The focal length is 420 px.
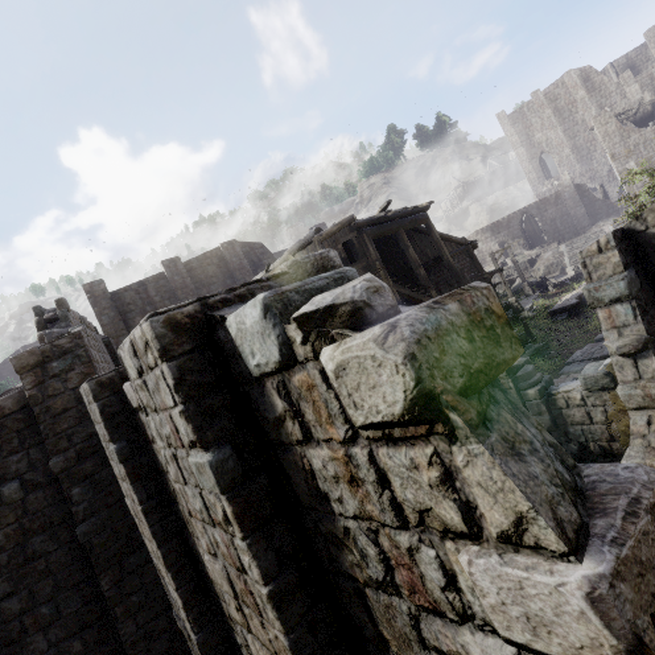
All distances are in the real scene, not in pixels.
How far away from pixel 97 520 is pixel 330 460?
28.0 feet

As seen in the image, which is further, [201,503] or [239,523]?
[201,503]

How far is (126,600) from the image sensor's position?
29.7ft

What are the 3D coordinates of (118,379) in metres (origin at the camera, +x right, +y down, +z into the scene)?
(-3.25, 0.79, 6.70)

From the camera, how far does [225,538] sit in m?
3.33

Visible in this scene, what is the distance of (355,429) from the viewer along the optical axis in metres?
2.24

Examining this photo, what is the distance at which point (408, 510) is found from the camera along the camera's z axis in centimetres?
215

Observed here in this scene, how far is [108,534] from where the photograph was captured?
29.7 ft

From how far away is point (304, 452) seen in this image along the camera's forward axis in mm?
2764

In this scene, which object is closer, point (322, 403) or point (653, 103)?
point (322, 403)

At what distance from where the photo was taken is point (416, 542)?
220 centimetres

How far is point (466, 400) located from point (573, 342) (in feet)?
69.7

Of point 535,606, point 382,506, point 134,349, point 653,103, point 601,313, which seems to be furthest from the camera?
point 653,103

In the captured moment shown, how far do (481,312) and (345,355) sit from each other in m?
0.69

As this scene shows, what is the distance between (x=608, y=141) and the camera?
45747 mm

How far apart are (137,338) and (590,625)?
310 cm

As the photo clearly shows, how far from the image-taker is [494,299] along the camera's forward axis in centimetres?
211

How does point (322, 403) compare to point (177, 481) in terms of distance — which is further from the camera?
point (177, 481)

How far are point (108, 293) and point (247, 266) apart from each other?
934 cm

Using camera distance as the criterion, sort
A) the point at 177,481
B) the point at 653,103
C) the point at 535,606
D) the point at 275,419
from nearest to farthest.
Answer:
the point at 535,606 → the point at 275,419 → the point at 177,481 → the point at 653,103

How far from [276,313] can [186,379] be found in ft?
3.42

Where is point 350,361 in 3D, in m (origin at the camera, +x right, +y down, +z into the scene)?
(0.11, 0.15, 1.99)

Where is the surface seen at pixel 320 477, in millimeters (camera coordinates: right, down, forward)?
(-46, 922, 2722)
